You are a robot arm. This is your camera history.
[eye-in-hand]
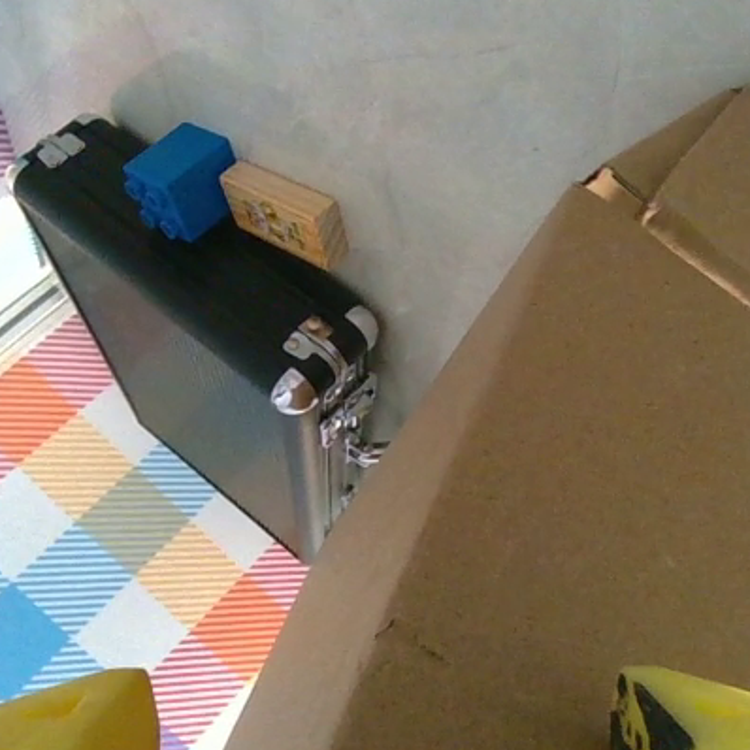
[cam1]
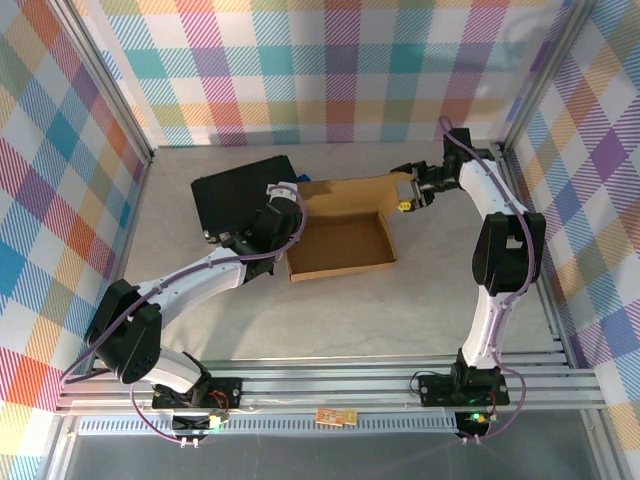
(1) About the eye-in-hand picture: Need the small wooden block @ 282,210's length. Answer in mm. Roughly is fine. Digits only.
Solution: 63
